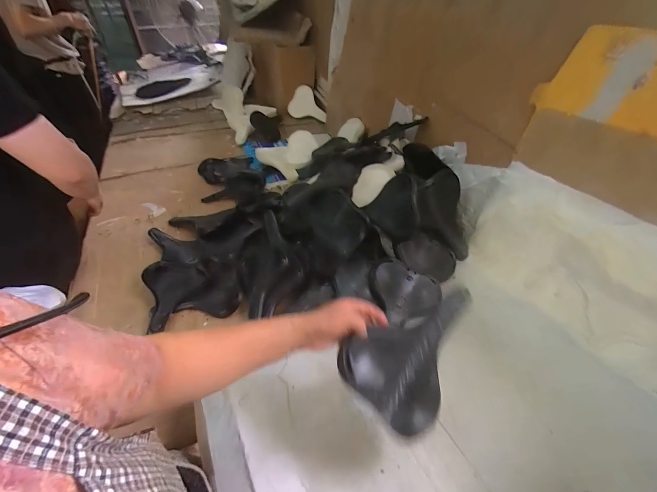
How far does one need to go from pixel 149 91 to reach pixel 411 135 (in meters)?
1.669

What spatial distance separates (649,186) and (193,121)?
1869mm

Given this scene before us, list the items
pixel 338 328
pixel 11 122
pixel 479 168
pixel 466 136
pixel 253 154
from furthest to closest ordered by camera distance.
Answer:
pixel 253 154 > pixel 466 136 > pixel 479 168 > pixel 11 122 > pixel 338 328

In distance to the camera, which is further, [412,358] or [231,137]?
[231,137]

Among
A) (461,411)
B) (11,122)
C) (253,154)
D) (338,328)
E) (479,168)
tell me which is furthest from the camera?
(253,154)

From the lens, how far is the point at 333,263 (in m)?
0.753

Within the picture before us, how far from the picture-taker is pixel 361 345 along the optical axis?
1.455ft

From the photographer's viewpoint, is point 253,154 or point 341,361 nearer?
point 341,361

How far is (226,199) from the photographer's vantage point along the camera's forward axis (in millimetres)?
1178

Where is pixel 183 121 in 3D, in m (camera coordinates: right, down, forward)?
(-0.820, -0.701, 1.655)

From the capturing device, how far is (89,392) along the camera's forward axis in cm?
22.7

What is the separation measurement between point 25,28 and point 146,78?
605 millimetres

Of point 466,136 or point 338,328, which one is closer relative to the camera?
point 338,328

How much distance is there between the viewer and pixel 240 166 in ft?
4.273

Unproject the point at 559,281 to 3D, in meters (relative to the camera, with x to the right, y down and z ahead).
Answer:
(0.516, 0.080, 0.654)

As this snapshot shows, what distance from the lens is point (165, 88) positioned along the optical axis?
6.059 feet

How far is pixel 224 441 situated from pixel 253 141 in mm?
1307

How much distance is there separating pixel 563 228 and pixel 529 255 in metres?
0.093

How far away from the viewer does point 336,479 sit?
1.605ft

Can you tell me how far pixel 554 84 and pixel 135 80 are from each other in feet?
7.666

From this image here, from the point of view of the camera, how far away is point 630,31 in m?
0.504

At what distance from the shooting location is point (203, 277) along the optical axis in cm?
85.2

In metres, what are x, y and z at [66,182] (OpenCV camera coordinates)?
(-0.605, -0.147, 0.678)
